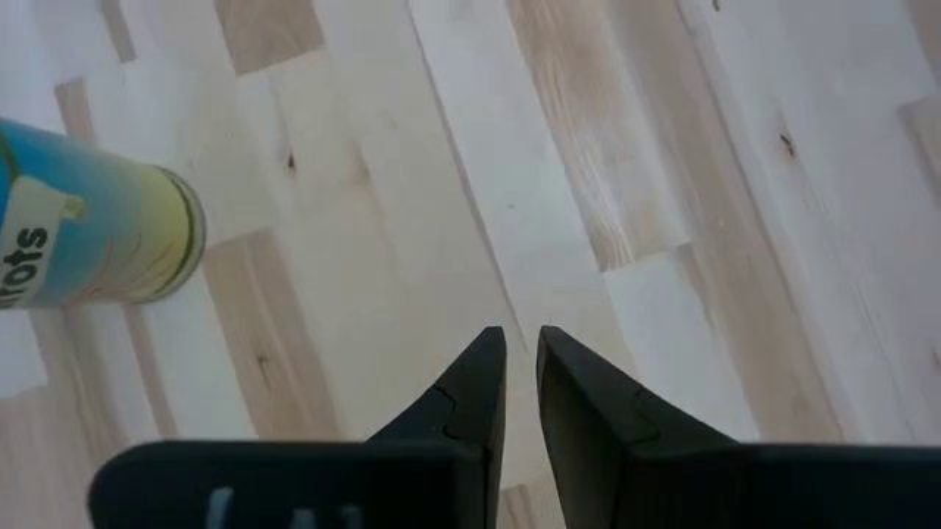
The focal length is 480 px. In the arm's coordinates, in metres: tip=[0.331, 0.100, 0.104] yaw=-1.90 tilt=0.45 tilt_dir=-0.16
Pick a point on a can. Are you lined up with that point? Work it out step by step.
Can: at (103, 228)
Spot straight below the gripper: (517, 329)
Gap right in the image: about -0.147 m
Gap up in the image: about 0.037 m
Image right, in the arm's axes = (cos(yaw), sin(yaw)) = (cos(-1.90), sin(-1.90)) = (-0.323, -0.946)
Image up, in the arm's axes = (-sin(yaw), cos(yaw)) = (0.946, -0.323)
Move = gap right * image right + gap up * image up = -0.147 * (-0.323, -0.946) + 0.037 * (0.946, -0.323) = (0.082, 0.127) m
Goal = tip + move = (0.331, 0.100) + (0.082, 0.127) = (0.413, 0.227) m
Distance to move = sqrt(0.082^2 + 0.127^2) = 0.151 m
Lined up (within 0.02 m)? 0.151 >= 0.02, so no
